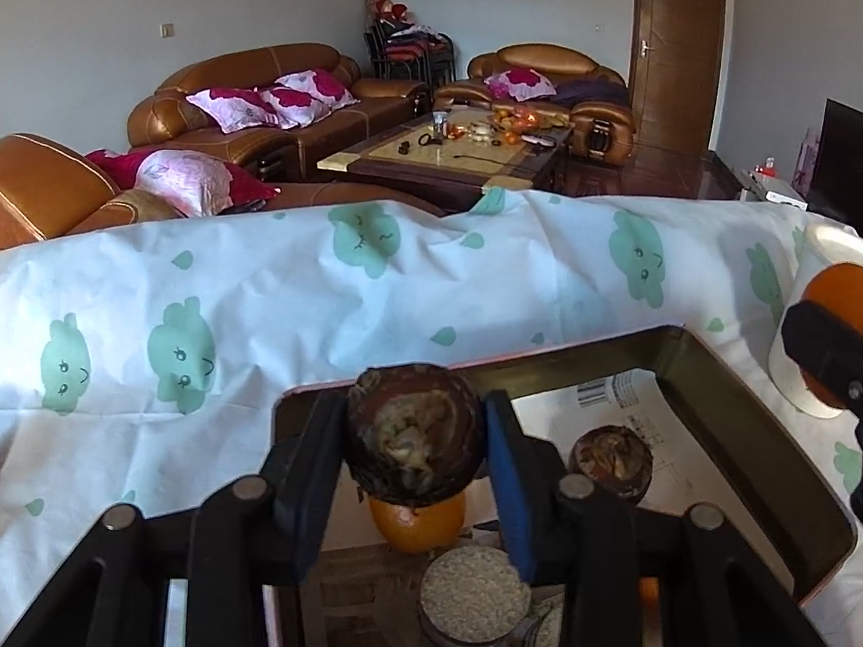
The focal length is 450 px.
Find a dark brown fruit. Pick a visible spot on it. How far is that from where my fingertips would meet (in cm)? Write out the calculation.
Where the fingertips would meet: at (411, 407), depth ≈ 13.1 cm
Dark brown fruit: at (415, 438), depth ≈ 10.0 cm
Forward = object depth - fingertip depth = 10.0 - 13.1 = -3.1 cm
Right of the fingertips ≈ 0.1 cm
Down from the fingertips ≈ -0.1 cm
Distance = √(forward² + right² + down²) = √((-3.1)² + 0.1² + (-0.1)²) = 3.1 cm
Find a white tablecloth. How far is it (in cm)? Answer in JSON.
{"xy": [280, 303], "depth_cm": 23.4}
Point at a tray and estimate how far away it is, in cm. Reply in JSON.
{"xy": [739, 390], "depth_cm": 15.8}
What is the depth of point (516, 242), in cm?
24.7
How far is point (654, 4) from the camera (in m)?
2.990
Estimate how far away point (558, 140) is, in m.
1.887
